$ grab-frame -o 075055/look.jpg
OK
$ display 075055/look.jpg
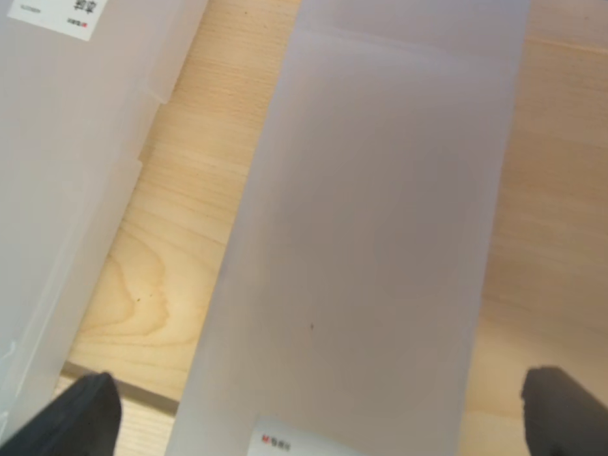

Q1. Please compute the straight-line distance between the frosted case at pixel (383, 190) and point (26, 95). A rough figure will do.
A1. 122 mm

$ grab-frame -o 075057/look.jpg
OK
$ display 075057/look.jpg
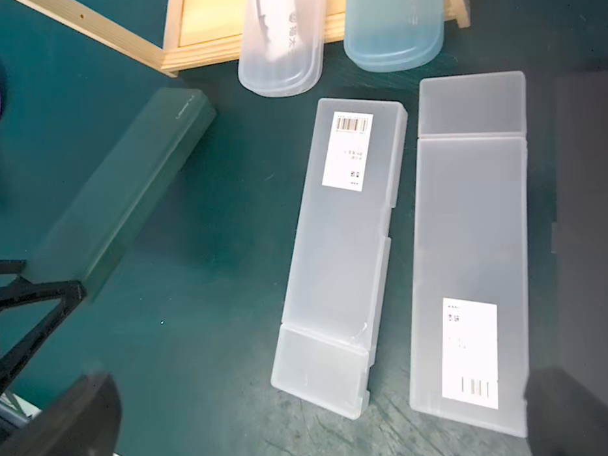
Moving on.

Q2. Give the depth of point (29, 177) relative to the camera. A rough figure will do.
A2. 555 mm

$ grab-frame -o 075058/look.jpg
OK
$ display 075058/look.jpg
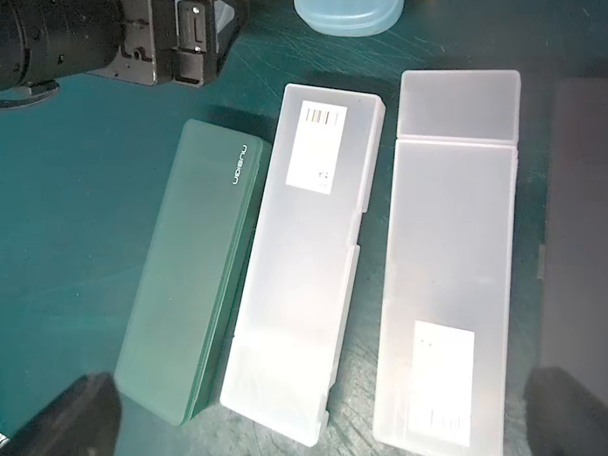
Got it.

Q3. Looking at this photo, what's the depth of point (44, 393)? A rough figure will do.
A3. 411 mm

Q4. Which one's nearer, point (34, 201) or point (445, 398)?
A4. Point (445, 398)

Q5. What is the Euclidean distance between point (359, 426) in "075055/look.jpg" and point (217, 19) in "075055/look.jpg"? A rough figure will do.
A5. 143 mm

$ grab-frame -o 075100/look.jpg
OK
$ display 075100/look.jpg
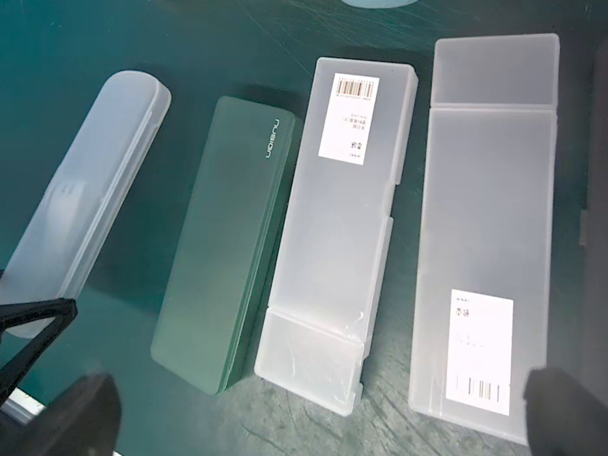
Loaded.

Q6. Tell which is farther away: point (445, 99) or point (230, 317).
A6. Point (230, 317)

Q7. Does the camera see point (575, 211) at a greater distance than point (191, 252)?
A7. No

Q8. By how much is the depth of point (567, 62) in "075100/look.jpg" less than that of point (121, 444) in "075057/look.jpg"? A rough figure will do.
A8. 185 mm

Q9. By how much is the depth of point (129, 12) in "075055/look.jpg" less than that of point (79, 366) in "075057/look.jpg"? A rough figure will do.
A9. 336 mm

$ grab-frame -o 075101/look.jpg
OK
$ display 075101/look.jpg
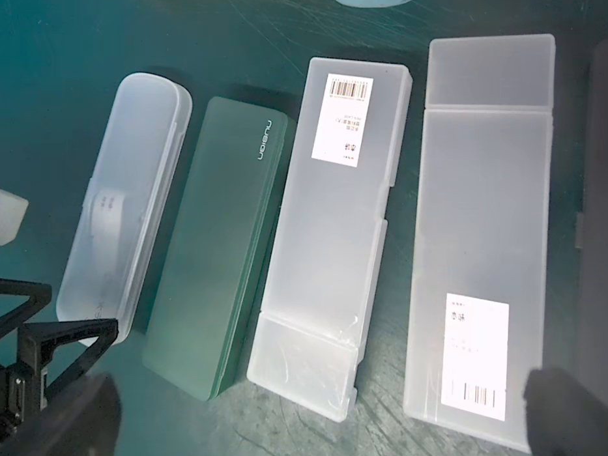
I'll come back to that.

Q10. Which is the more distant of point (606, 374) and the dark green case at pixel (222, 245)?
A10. The dark green case at pixel (222, 245)

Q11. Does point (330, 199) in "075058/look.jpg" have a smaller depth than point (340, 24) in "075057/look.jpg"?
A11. Yes

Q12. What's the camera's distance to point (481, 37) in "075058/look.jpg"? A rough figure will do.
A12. 280 mm

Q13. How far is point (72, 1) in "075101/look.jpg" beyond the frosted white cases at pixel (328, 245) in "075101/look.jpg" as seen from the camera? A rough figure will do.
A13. 147 mm

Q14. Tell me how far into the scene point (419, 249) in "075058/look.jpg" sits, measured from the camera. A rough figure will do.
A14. 273 mm

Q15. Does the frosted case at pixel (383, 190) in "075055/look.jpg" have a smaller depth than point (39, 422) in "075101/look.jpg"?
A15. No

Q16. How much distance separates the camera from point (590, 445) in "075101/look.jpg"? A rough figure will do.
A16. 81 mm

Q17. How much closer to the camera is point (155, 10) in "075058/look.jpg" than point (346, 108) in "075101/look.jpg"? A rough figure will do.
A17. 54 mm

